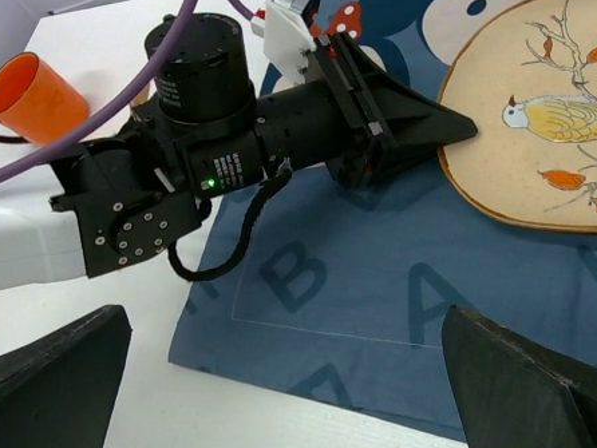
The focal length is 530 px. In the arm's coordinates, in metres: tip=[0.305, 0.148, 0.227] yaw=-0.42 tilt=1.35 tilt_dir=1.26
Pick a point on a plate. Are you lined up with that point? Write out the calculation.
Plate: at (589, 117)
Going straight down, the gripper lands at: (443, 423)
Gap right in the image ≈ 0.126 m
Gap up in the image ≈ 0.190 m
Image right, in the arm's axes = (cos(yaw), sin(yaw)) = (cos(-0.42), sin(-0.42)) = (0.913, -0.408)
Image up, in the arm's axes = (-sin(yaw), cos(yaw)) = (0.408, 0.913)
Move = gap right × image right + gap up × image up = 0.126 × (0.913, -0.408) + 0.190 × (0.408, 0.913) = (0.193, 0.122) m
Target = tip + move = (0.305, 0.148) + (0.193, 0.122) = (0.498, 0.270) m
Length of the move = √(0.193² + 0.122²) = 0.228 m
Lined up (within 0.02 m)? 0.228 ≥ 0.02, so no
